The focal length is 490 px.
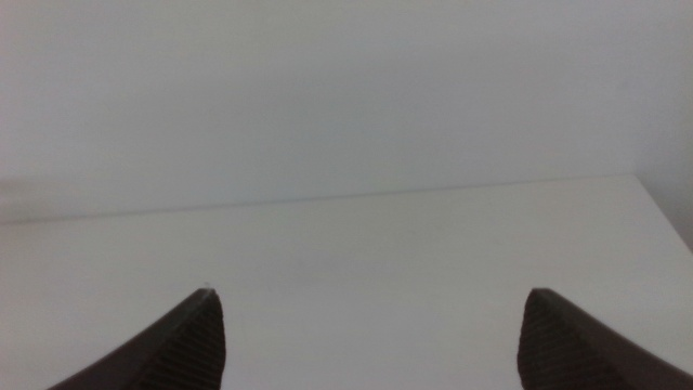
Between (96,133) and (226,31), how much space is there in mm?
237

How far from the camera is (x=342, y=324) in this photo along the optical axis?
1.439ft

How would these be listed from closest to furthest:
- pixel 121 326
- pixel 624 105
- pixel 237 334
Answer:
1. pixel 237 334
2. pixel 121 326
3. pixel 624 105

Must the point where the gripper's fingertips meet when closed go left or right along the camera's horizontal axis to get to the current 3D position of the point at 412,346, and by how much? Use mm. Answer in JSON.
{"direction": "right", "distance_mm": 52}

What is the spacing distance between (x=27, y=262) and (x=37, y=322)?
0.463 ft

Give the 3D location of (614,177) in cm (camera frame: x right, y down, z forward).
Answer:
(32.1, -2.4, 57.5)

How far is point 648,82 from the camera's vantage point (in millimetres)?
528

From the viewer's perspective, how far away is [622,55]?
1.691 feet

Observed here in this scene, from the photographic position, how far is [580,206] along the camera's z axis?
537mm

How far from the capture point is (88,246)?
0.629 m

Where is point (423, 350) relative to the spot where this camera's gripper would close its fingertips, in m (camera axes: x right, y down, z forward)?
(0.061, 0.092, 0.280)

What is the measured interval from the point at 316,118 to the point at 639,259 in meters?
0.369

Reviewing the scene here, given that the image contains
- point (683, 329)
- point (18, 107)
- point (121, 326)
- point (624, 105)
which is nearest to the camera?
point (683, 329)

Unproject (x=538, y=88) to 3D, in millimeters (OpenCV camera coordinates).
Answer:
(221, -121, 545)

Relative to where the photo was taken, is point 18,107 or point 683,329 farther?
point 18,107

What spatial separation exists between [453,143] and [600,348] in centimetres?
52.2

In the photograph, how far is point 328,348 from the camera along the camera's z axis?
41.6cm

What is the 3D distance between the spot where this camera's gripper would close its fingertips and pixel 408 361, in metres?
0.293

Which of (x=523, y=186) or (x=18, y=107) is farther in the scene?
(x=18, y=107)

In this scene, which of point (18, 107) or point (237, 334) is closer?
point (237, 334)

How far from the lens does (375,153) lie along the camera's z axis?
0.611 m

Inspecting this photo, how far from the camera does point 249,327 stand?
0.454 metres

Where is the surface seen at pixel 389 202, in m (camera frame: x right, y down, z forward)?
(0.061, 0.005, 0.606)

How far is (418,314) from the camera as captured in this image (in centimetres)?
43.5

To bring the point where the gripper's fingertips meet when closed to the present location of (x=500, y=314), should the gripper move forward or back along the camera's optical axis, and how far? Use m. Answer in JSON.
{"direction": "forward", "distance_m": 0.300}

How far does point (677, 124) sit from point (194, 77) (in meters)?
0.555

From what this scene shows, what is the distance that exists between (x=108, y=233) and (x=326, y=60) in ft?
1.203
